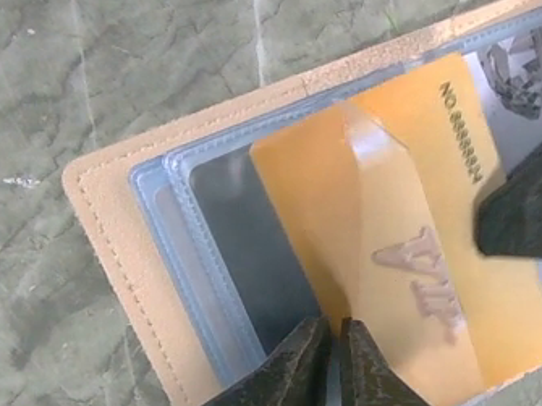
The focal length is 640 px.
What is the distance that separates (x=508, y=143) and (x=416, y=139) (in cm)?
2.9

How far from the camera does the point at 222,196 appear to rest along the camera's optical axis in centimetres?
15.3

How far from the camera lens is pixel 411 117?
15.4 cm

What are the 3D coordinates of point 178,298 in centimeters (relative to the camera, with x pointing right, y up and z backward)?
(-2.1, -2.3, -15.3)

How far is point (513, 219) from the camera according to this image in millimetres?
144

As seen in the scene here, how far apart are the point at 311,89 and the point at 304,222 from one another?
3.2 centimetres

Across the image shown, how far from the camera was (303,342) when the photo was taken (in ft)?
0.434

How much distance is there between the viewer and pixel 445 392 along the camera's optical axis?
0.533 feet

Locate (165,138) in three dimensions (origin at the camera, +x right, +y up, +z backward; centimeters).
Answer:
(-2.3, 1.4, -15.0)

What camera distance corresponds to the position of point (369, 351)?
0.127 metres

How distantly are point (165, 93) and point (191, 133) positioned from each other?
0.010m

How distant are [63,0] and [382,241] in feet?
0.288

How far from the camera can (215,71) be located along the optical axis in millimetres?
151

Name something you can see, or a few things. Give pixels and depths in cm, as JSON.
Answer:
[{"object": "orange card", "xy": [300, 199], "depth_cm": 15.3}]

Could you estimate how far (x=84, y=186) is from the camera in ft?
0.478

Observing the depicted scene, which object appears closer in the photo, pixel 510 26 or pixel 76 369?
pixel 76 369

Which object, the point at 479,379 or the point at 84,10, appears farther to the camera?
the point at 479,379
